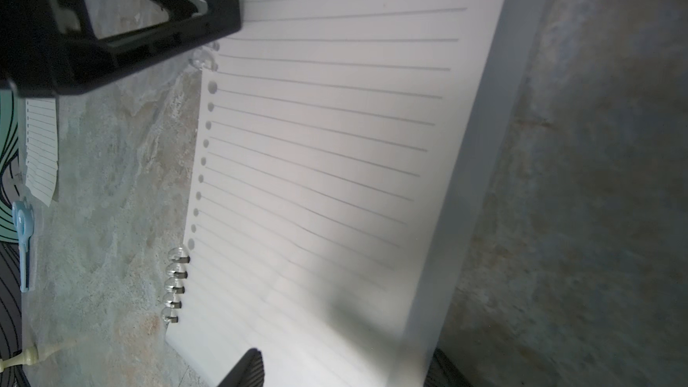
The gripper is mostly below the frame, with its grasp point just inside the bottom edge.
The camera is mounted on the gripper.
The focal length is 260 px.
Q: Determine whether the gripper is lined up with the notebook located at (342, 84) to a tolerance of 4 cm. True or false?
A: false
